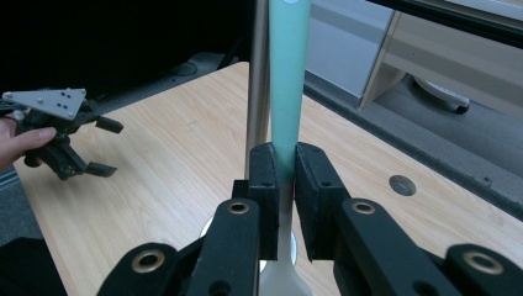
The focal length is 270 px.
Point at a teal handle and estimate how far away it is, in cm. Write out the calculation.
Position in the image: (285, 104)
Edges: (270, 90), (302, 90)
Apparent size = 302 - 270 = 32 px
True size ≈ 1.0 cm
Depth = focal length * true size / apparent size = 270 * 1.0 / 32 = 8.4 cm
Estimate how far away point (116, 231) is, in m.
0.41
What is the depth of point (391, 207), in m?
0.46
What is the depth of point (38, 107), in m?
0.34
